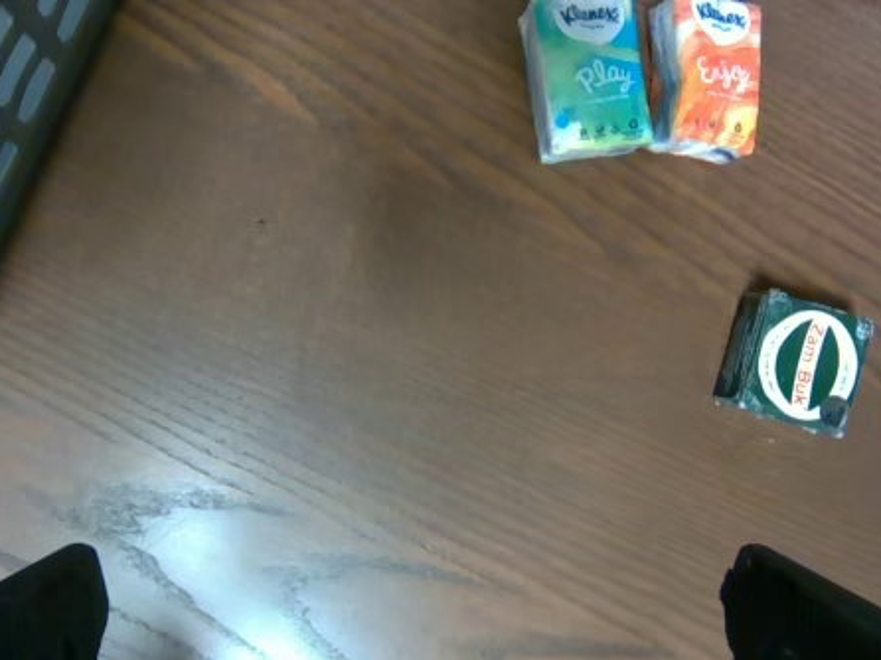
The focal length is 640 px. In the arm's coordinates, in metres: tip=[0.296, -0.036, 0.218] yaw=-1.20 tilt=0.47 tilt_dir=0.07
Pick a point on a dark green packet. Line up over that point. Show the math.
Dark green packet: pixel (789, 378)
Where the gripper would land: (340, 418)
Error right in the picture ~ 0.224 m
Error up in the picture ~ 0.022 m
Picture right, in the arm's axes = (cos(yaw), sin(yaw)) = (cos(-1.20), sin(-1.20)) = (0.362, -0.932)
Picture up, in the arm's axes = (-sin(yaw), cos(yaw)) = (0.932, 0.362)
Move = error right * picture right + error up * picture up = 0.224 * (0.362, -0.932) + 0.022 * (0.932, 0.362) = (0.102, -0.201) m
New position = tip + move = (0.296, -0.036) + (0.102, -0.201) = (0.398, -0.237) m
Length of the move = sqrt(0.102**2 + (-0.201)**2) = 0.225 m
Lined up before moving (within 0.02 m)? 0.225 >= 0.02, so no
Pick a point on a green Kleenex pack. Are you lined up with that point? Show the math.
Green Kleenex pack: pixel (583, 40)
Where the gripper would land: (340, 418)
Error right in the picture ~ 0.110 m
Error up in the picture ~ 0.181 m
Picture right, in the arm's axes = (cos(yaw), sin(yaw)) = (cos(-1.20), sin(-1.20)) = (0.362, -0.932)
Picture up, in the arm's axes = (-sin(yaw), cos(yaw)) = (0.932, 0.362)
Move = error right * picture right + error up * picture up = 0.110 * (0.362, -0.932) + 0.181 * (0.932, 0.362) = (0.209, -0.037) m
New position = tip + move = (0.296, -0.036) + (0.209, -0.037) = (0.505, -0.073) m
Length of the move = sqrt(0.209**2 + (-0.037)**2) = 0.212 m
Lined up (within 0.02 m)? 0.212 >= 0.02, so no
